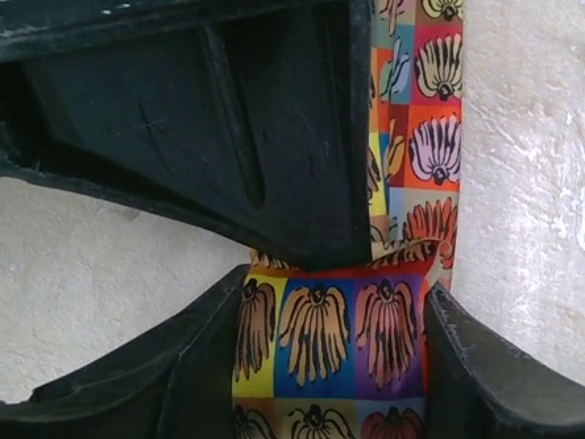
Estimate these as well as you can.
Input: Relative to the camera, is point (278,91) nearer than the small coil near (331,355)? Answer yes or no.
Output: Yes.
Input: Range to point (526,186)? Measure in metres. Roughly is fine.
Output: Maybe 0.16 metres.
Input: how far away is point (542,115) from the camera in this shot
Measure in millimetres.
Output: I'd say 159 millimetres.
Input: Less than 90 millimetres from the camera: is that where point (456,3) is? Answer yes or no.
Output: No.
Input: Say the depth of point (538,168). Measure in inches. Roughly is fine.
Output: The camera is 6 inches from point (538,168).
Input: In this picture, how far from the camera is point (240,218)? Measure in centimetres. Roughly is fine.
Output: 11 centimetres, roughly.
